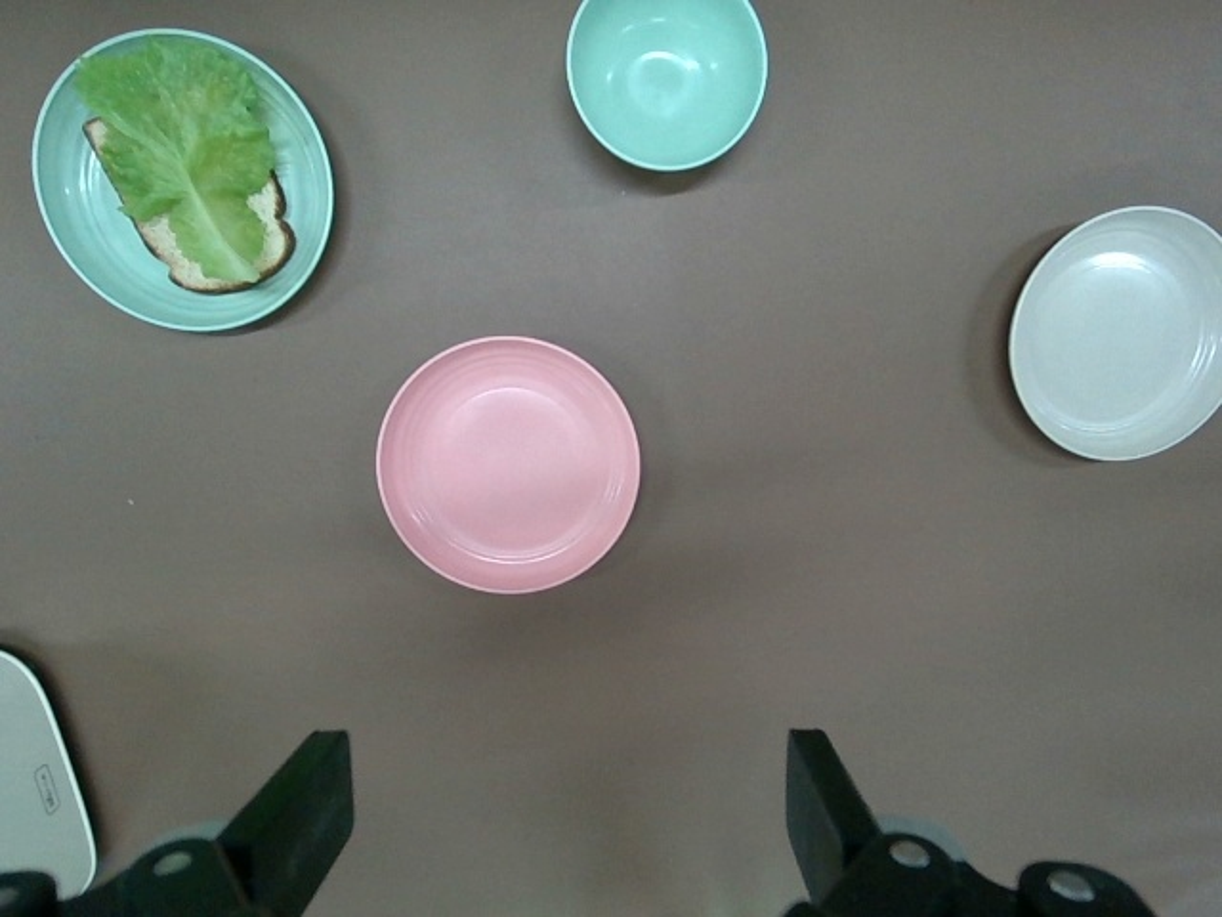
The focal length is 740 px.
Check whether the width of the pink plate located at (508, 467) is under 0.1 metres.

no

What's the distance to the cream-beige plate located at (1121, 333) from the camera position in m? A rough figure will do.

0.59 metres from the camera.

